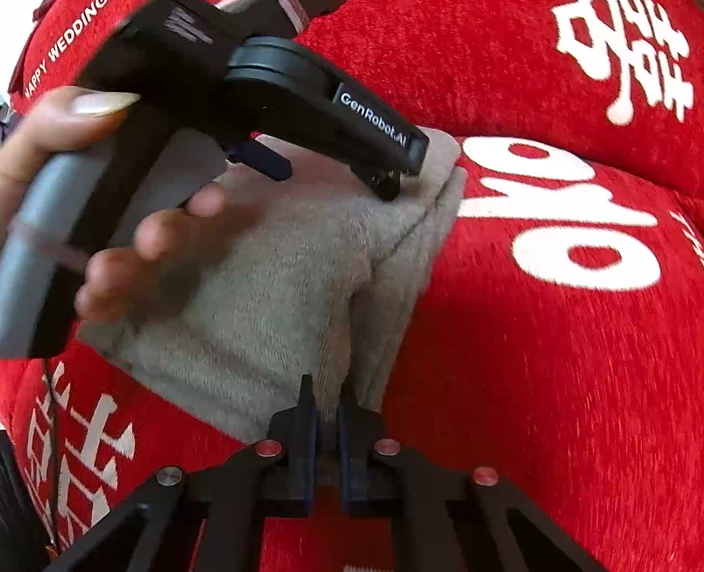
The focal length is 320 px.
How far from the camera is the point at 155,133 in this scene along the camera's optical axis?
8.3 cm

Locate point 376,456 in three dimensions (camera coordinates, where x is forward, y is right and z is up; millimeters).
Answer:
(73, 7, -43)

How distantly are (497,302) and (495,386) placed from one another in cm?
4.8

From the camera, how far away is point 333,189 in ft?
0.683

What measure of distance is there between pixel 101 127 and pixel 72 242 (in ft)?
0.131

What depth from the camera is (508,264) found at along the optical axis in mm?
172

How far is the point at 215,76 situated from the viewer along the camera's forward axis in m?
0.074

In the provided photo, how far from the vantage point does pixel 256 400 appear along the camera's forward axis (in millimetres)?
132

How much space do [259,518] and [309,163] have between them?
0.242 meters

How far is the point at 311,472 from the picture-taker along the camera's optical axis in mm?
71

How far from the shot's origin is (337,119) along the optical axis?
0.098m

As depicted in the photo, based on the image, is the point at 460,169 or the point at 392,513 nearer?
the point at 392,513

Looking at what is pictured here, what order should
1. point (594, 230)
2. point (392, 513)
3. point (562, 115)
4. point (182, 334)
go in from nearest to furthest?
1. point (392, 513)
2. point (182, 334)
3. point (594, 230)
4. point (562, 115)

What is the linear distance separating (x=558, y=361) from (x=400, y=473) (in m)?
0.105

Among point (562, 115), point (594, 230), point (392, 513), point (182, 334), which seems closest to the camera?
point (392, 513)

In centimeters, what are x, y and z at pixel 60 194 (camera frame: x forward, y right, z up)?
(6.5, -8.8, 3.1)

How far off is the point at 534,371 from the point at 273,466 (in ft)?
0.385

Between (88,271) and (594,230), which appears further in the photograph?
(594,230)

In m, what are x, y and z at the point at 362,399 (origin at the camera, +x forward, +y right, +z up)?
(0.124, 0.005, -0.046)

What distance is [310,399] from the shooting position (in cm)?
9.9

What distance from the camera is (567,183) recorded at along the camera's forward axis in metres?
0.221

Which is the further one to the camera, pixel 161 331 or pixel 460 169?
pixel 460 169

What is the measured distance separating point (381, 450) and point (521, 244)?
0.161 metres
